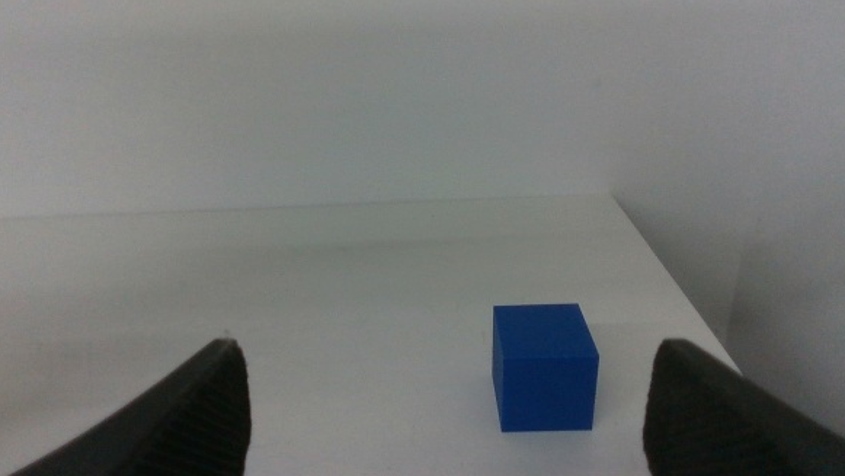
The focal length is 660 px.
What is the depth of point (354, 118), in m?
0.622
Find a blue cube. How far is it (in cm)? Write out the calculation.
Location: (544, 367)
Edge pixels: (546, 304), (546, 430)
Size in pixels = 430 - 304 = 126 px
Physical size ≈ 6.8 cm
Distance = focal length · physical size / size in pixels = 660 · 6.8 / 126 = 35.6 cm
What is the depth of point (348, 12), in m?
0.579
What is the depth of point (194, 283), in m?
0.533
